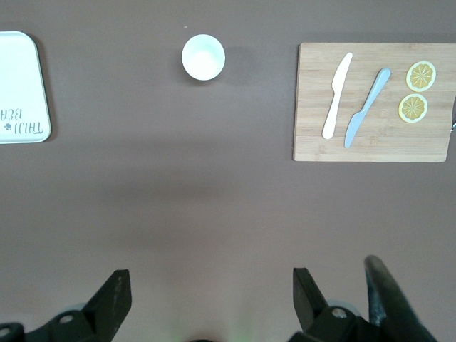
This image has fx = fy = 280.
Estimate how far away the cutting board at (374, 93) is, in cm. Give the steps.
Actual span ≈ 23.9 cm
Endpoints: (374, 161), (375, 44)
Apparent span = √((375 - 374)² + (161 - 44)²) = 117 px
Depth = focal length × actual span / apparent span = 280 × 23.9 / 117 = 57.2 cm
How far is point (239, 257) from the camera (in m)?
0.660
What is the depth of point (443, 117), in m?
0.574
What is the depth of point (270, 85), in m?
0.574
